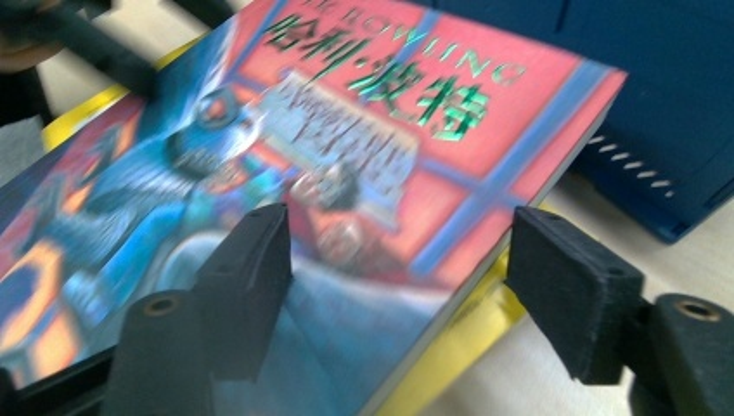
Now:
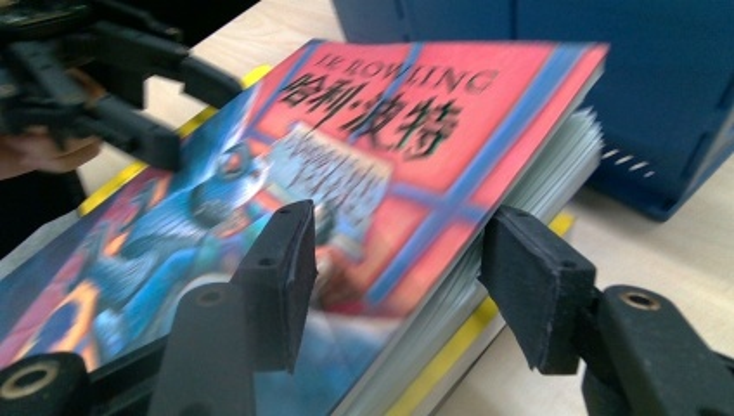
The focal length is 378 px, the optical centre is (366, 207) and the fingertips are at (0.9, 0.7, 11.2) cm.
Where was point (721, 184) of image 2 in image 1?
[730, 215]
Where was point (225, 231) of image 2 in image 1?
[219, 185]
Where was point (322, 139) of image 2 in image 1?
[326, 93]
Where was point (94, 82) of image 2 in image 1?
out of view
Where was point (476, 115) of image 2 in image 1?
[506, 107]
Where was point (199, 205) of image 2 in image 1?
[180, 155]
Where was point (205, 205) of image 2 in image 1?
[187, 155]
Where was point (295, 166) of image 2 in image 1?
[297, 119]
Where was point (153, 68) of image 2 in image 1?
out of view
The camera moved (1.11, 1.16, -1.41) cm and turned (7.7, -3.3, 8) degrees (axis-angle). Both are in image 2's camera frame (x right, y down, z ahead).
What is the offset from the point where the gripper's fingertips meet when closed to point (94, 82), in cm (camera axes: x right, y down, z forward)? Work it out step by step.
In image 1: out of view, so can't triangulate
Depth by eye ≈ 22.4 cm
Right of the camera ≈ -16.3 cm
Down from the camera ≈ -7.5 cm
Offset = (right, down, depth) - fingertips = (-16.3, -7.5, 22.4) - (0.9, 0.7, 11.2) = (-17.2, -8.2, 11.2) cm
Between the fingers? no
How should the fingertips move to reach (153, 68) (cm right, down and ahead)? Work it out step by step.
In image 1: out of view, so can't triangulate
Depth by eye ≈ 21.7 cm
Right of the camera ≈ -12.4 cm
Down from the camera ≈ -8.1 cm
Offset = (right, down, depth) - fingertips = (-12.4, -8.1, 21.7) - (0.9, 0.7, 11.2) = (-13.3, -8.8, 10.5) cm
Between the fingers? no
